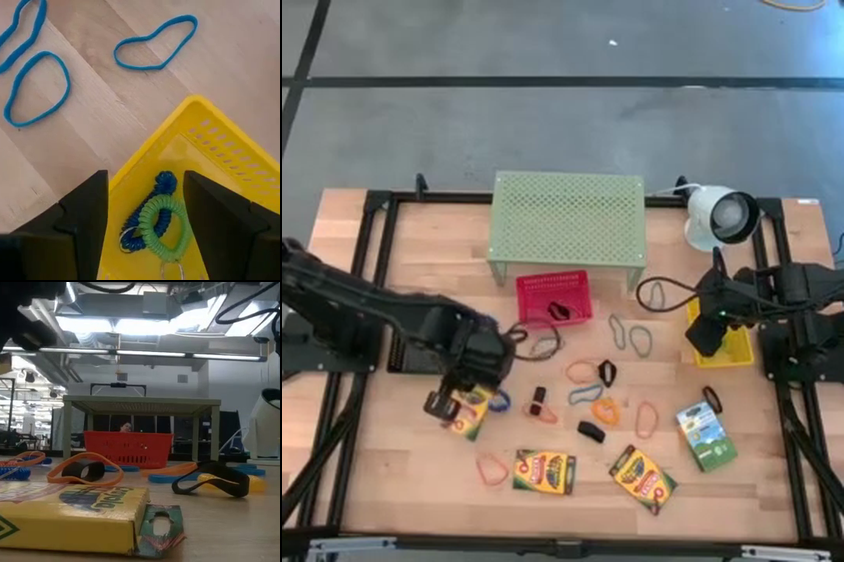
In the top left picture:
Where does the yellow basket at [243, 168] sit laterally compared with the fingertips? Tell me briefly.
=> Something like 7.4 centimetres right.
how far do the fingers have to go forward to get to the yellow basket at [243, 168]
Answer in a sentence.
=> The yellow basket at [243, 168] is 6.6 centimetres ahead.
